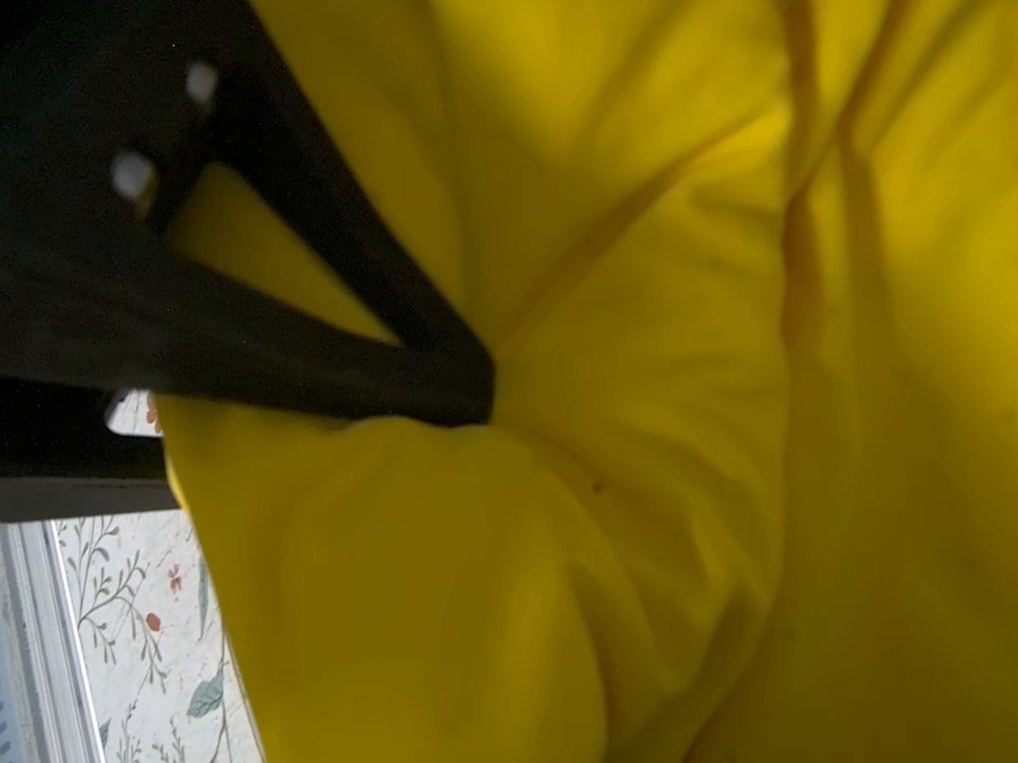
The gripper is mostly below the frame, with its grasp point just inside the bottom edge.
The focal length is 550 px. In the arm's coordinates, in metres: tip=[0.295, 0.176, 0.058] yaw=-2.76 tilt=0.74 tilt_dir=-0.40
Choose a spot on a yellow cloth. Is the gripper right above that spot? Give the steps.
Yellow cloth: at (955, 387)
Spot straight below the gripper: (525, 688)
Error right in the picture ~ 0.072 m
Error up in the picture ~ 0.058 m
Picture right, in the arm's axes = (cos(yaw), sin(yaw)) = (cos(-2.76), sin(-2.76)) = (-0.928, -0.372)
Picture up, in the arm's axes = (-sin(yaw), cos(yaw)) = (0.372, -0.928)
Move = error right * picture right + error up * picture up = 0.072 * (-0.928, -0.372) + 0.058 * (0.372, -0.928) = (-0.045, -0.081) m
Goal = tip + move = (0.295, 0.176) + (-0.045, -0.081) = (0.250, 0.095) m
Distance to move = sqrt((-0.045)**2 + (-0.081)**2) = 0.093 m
Lined up (within 0.02 m)? 0.093 >= 0.02, so no
